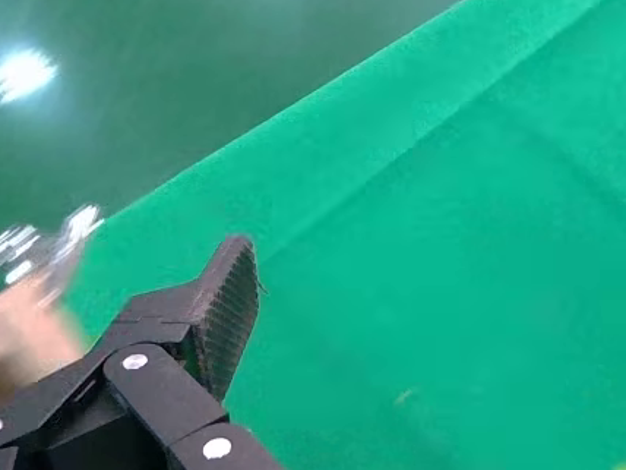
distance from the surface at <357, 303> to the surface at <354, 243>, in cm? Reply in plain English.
From the surface at <357, 303> to the surface at <354, 243> it is 4.7 cm.
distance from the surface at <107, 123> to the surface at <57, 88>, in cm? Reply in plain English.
From the surface at <107, 123> to the surface at <57, 88> it is 5.0 cm.
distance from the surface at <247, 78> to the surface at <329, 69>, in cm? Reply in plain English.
From the surface at <247, 78> to the surface at <329, 69> it is 6.8 cm.
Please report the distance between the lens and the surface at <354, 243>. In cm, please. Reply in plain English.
The surface at <354, 243> sits 48.0 cm from the camera.
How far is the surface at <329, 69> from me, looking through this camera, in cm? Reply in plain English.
The depth of the surface at <329, 69> is 54.4 cm.
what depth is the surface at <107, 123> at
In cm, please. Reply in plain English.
Measured from the camera, the surface at <107, 123> is 51.6 cm away.
